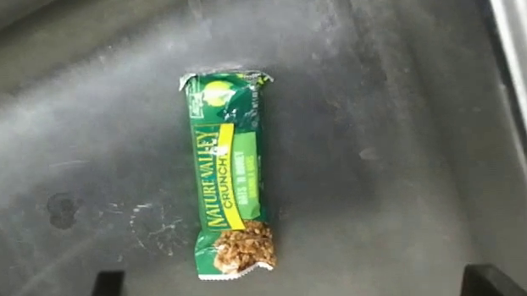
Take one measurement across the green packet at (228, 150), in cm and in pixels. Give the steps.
Actual span ~ 12.7 cm
Opposite edges: (224, 72), (235, 277)
Apparent span = sqrt((235 - 224)**2 + (277 - 72)**2) = 205 px
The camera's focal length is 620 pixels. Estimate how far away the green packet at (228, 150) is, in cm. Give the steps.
Depth = focal length * actual span / apparent span = 620 * 12.7 / 205 = 38.4 cm
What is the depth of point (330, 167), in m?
0.380
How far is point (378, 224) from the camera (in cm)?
39.2
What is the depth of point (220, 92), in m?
0.345
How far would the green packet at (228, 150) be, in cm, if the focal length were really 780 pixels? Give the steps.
Depth = focal length * actual span / apparent span = 780 * 12.7 / 205 = 48.3 cm
